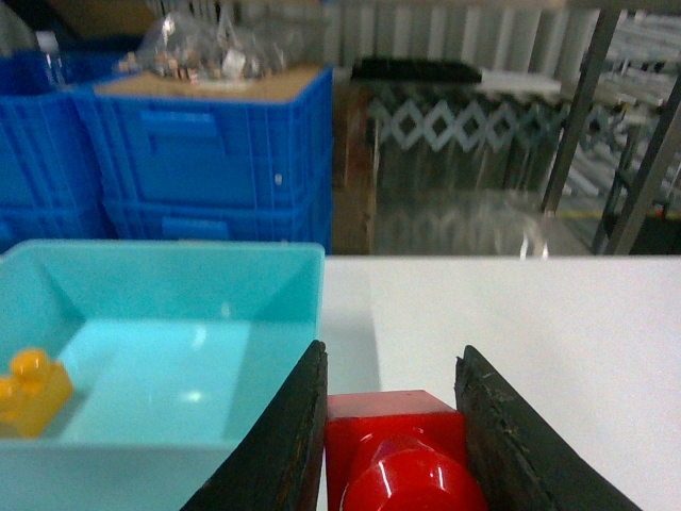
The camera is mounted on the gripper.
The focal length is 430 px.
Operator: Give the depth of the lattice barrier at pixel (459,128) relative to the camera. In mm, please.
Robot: 1466 mm.
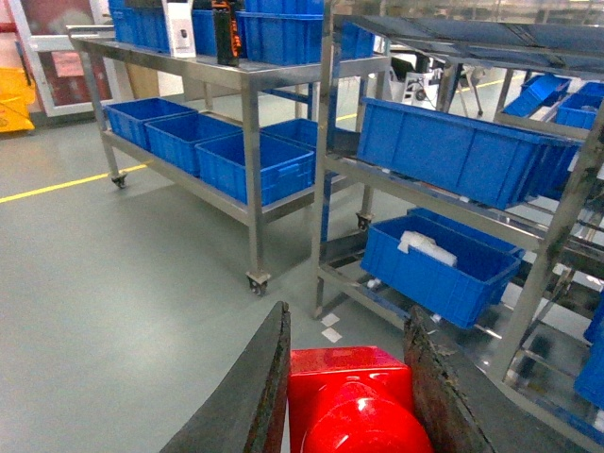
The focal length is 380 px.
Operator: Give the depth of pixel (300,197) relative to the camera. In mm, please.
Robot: 1580 mm.
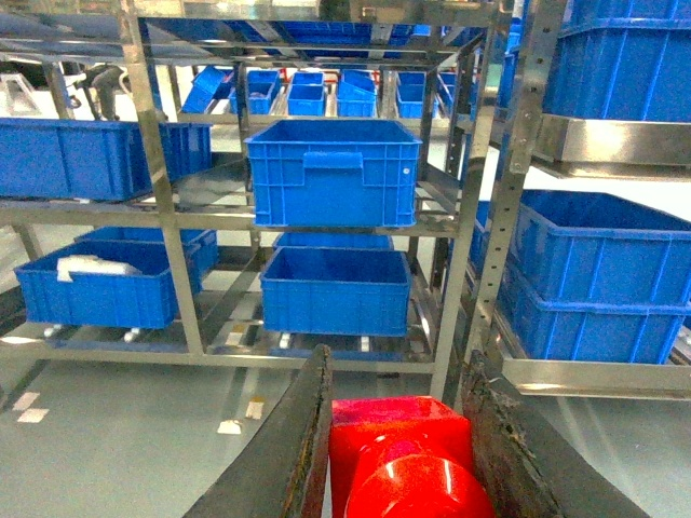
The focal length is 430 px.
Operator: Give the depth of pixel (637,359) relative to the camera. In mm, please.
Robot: 1051 mm.
